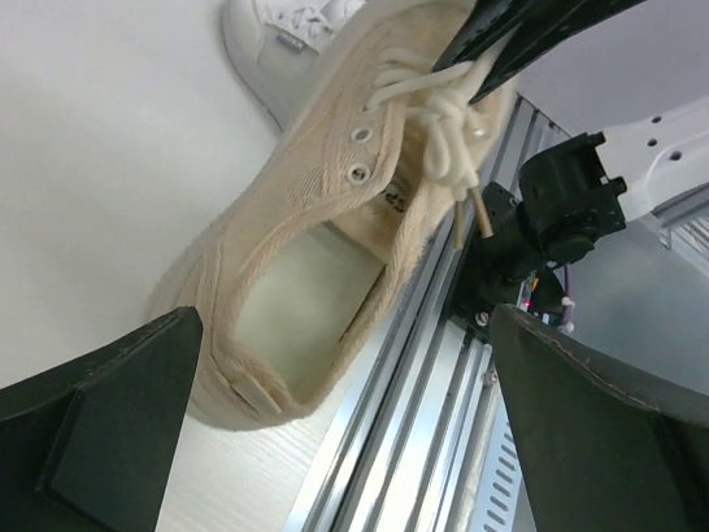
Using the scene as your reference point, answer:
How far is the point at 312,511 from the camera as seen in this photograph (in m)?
0.334

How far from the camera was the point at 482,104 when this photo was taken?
0.193 m

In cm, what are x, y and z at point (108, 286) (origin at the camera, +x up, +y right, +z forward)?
(-1.3, -16.1, 32.6)

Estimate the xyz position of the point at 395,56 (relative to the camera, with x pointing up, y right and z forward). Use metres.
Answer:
(0.082, 0.016, 0.196)

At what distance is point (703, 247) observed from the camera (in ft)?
2.584

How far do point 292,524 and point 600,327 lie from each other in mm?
411

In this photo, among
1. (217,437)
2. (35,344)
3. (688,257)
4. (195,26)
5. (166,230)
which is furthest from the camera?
(688,257)

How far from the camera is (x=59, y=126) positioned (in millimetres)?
355

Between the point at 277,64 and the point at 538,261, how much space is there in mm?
293

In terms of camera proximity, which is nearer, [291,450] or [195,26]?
[291,450]

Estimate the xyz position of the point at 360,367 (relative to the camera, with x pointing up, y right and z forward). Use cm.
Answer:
(-8.0, 0.4, 39.9)

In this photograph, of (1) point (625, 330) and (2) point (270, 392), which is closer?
(2) point (270, 392)

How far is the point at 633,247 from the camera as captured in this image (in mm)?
687

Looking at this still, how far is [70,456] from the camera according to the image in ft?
0.267

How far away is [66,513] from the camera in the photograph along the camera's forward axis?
80mm

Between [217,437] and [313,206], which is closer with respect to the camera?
[313,206]

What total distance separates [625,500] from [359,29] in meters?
0.192

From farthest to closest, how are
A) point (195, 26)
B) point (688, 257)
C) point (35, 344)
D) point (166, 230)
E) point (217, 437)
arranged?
point (688, 257) > point (195, 26) > point (166, 230) > point (217, 437) > point (35, 344)

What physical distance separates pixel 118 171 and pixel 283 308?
249mm

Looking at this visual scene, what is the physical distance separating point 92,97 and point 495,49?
32.8 centimetres

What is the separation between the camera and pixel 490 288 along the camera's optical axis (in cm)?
49.0

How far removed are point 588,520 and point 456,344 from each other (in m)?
0.372

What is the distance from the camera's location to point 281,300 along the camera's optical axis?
0.599 feet
